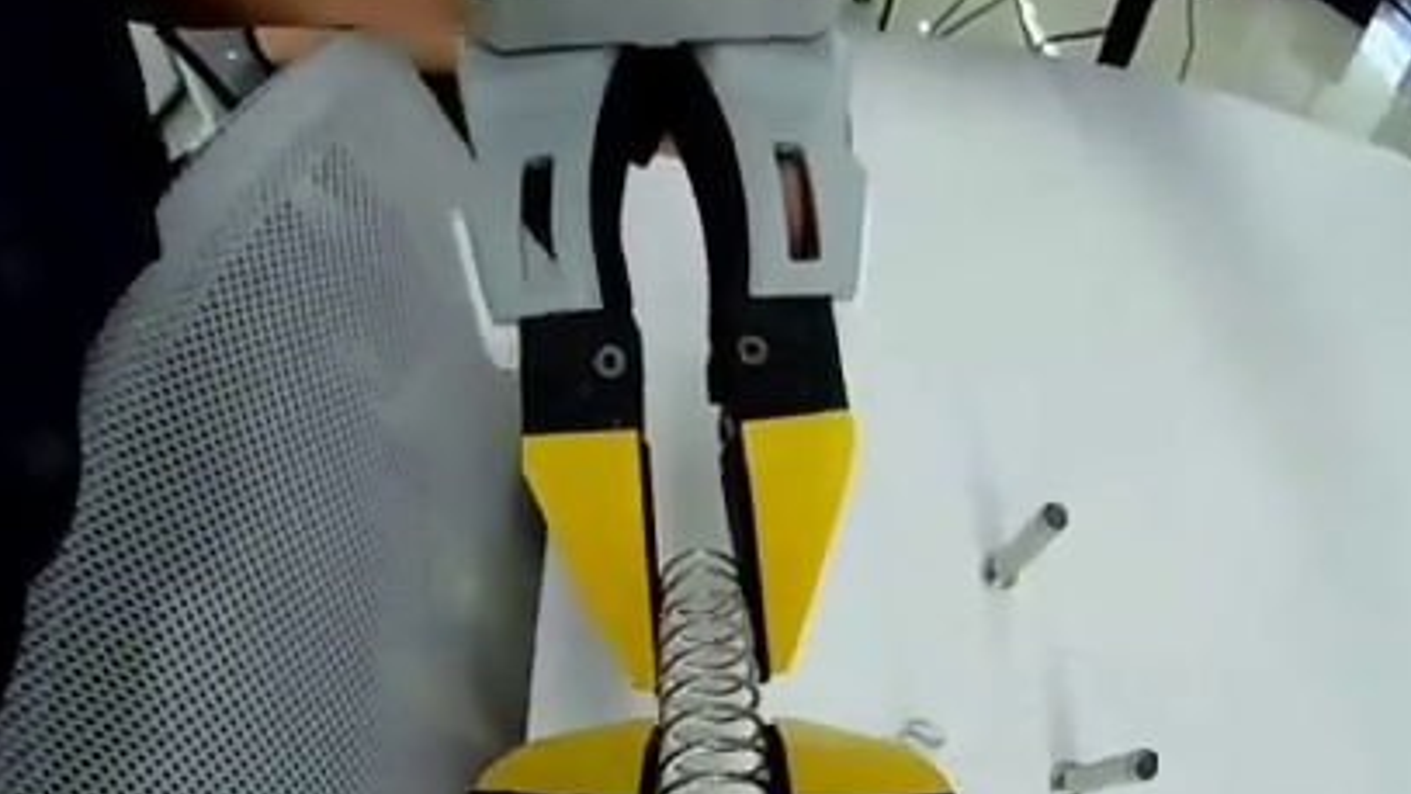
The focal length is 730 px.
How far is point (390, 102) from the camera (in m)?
0.249
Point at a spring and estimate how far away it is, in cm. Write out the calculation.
Position in the image: (715, 684)
Edges: (656, 689), (757, 689)
Apparent size = 757 - 656 = 101 px
Actual size ≈ 1.7 cm
Distance from the camera = focal length × actual size / apparent size = 730 × 1.7 / 101 = 12.3 cm
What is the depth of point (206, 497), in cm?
18.1
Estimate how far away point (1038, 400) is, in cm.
32.6
